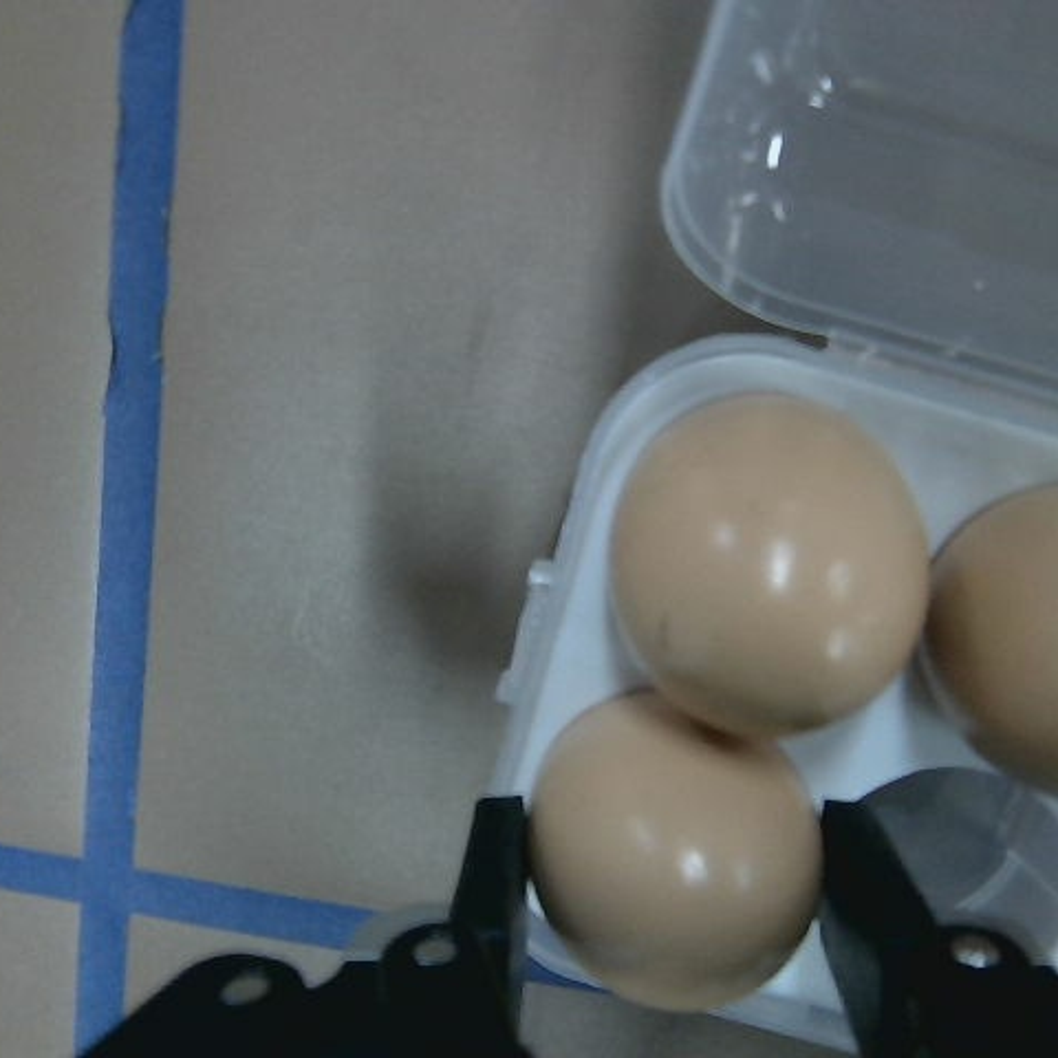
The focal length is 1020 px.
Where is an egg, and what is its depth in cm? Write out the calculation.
Location: (673, 876)
Edges: (532, 800), (810, 919)
Size in the image = sqrt((810 - 532)**2 + (919 - 800)**2) = 302 px
Real size ~ 3.9 cm
Depth = focal length * real size / size in the image = 1020 * 3.9 / 302 = 13.2 cm
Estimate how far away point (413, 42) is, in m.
0.17
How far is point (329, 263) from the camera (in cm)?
17.4
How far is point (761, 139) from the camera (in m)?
0.17
